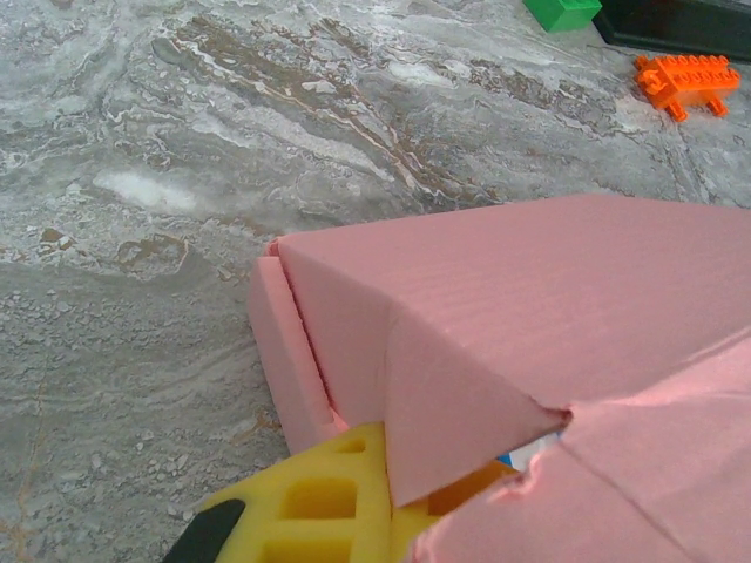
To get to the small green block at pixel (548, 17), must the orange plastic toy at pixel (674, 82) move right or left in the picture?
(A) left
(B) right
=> (A) left
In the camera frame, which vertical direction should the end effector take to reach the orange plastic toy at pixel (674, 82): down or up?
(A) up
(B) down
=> (A) up
